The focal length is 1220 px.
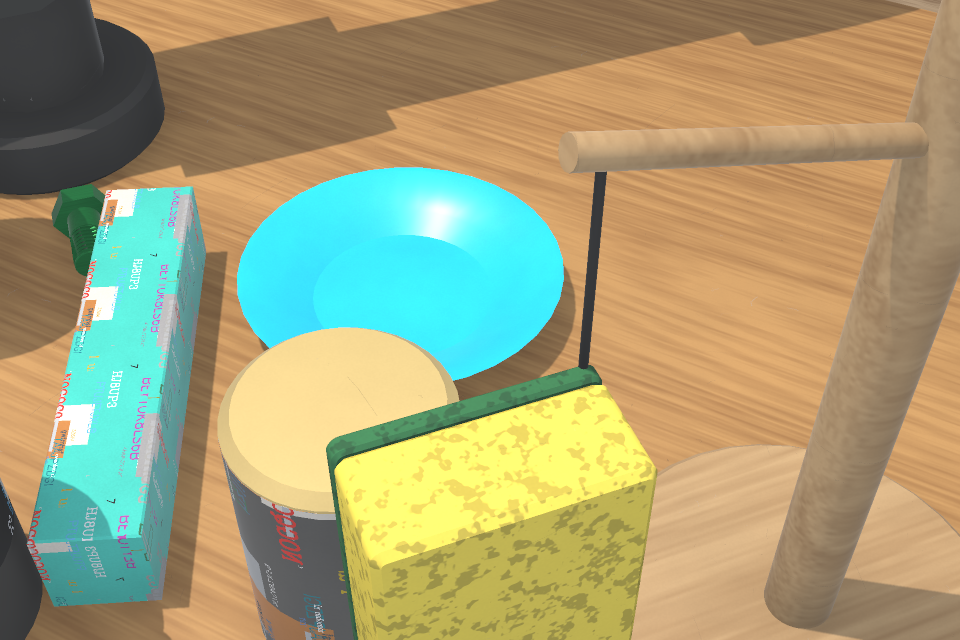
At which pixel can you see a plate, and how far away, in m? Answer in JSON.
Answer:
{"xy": [405, 265], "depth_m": 0.572}

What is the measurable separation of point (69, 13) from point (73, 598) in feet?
0.96

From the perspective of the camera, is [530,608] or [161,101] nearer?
[530,608]

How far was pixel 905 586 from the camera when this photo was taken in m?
0.44

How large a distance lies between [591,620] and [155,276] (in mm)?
277

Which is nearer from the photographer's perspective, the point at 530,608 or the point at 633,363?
the point at 530,608

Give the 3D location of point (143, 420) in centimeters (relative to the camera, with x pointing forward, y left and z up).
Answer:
(45.6, 12.6, -3.8)

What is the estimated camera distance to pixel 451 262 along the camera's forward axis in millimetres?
574

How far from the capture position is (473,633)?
29.3 centimetres

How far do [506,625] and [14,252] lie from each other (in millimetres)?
383

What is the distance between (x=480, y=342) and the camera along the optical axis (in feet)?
1.74

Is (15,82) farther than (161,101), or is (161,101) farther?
(161,101)

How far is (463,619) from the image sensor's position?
0.941 ft

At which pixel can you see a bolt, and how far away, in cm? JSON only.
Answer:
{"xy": [79, 221], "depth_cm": 57.0}

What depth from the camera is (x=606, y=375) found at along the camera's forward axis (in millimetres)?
529

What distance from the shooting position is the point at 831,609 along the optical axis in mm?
425

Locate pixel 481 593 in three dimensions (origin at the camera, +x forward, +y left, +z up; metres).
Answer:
(0.282, 0.000, -0.063)

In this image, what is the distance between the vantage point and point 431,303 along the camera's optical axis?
1.819ft

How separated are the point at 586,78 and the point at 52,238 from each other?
0.986ft
